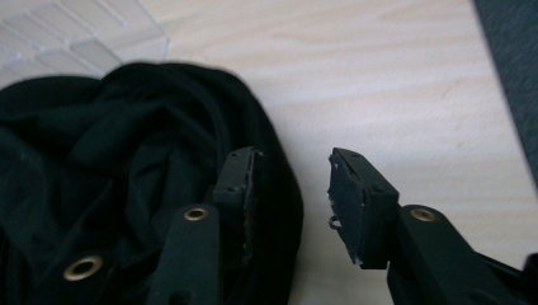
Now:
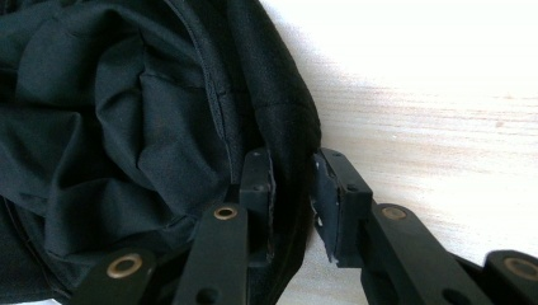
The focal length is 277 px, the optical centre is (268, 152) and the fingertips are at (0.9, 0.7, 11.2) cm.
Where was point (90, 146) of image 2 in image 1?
[112, 209]
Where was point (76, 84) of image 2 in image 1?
[116, 158]
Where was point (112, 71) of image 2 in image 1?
[149, 151]
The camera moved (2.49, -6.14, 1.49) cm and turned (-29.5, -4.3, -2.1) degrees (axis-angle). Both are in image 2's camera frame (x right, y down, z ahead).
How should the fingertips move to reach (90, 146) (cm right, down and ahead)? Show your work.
Same point in image 1: (112, 209)
Lens distortion: small
Without the rotation = (112, 209) rotated by (29.5, 4.3, 2.1) degrees = (135, 58)
Shift in y = 58 − 146 = -88 px
Pixels from centre = 58 − 152 = -94 px
Depth = (focal length × move down − pixels from centre × move ahead) / shift = (277 × (-6.14) − (-94) × 1.49) / (-88) = (-1700.78 − (-140.06)) / (-88) = -1560.72 / (-88) = 17.7 cm
Right of the camera ≈ -11.5 cm
Down from the camera ≈ -0.3 cm
Offset = (right, down, depth) − fingertips = (-11.5, -0.3, 17.7) − (0.9, 0.7, 11.2) = (-12.4, -1.0, 6.5) cm
Is that point where the fingertips would close? no
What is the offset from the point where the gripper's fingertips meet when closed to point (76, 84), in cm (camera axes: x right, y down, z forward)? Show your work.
Same point in image 1: (116, 158)
Lens distortion: small
Without the rotation = (116, 158) rotated by (29.5, 4.3, 2.1) degrees = (126, 0)
Shift in y = 0 − 84 = -84 px
Pixels from centre = 0 − 152 = -152 px
Depth = (focal length × move down − pixels from centre × move ahead) / shift = (277 × (-6.14) − (-152) × 1.49) / (-84) = (-1700.78 − (-226.48)) / (-84) = -1474.3 / (-84) = 17.6 cm
Right of the camera ≈ -12.4 cm
Down from the camera ≈ -4.3 cm
Offset = (right, down, depth) − fingertips = (-12.4, -4.3, 17.6) − (0.9, 0.7, 11.2) = (-13.3, -5.0, 6.4) cm
Is that point where the fingertips would close? no
